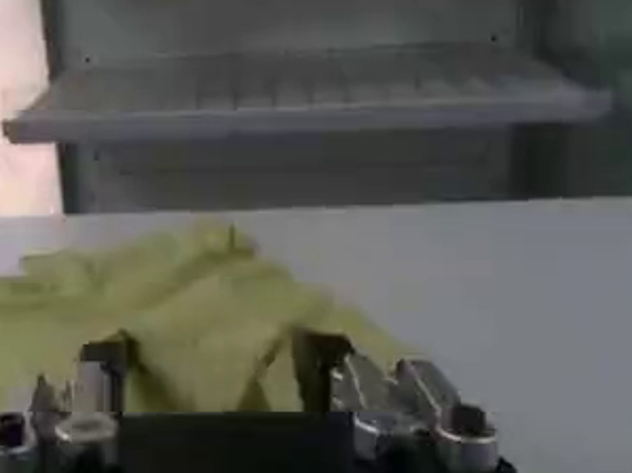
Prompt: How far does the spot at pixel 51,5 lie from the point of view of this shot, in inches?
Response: about 51 inches

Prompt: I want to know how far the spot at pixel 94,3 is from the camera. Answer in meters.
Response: about 1.30 meters

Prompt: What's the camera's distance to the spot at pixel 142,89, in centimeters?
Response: about 115 centimeters

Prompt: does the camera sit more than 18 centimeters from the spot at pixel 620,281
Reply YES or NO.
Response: YES

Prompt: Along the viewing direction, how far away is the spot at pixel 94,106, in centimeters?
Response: about 108 centimeters

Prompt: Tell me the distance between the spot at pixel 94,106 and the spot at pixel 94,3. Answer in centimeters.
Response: about 34 centimeters

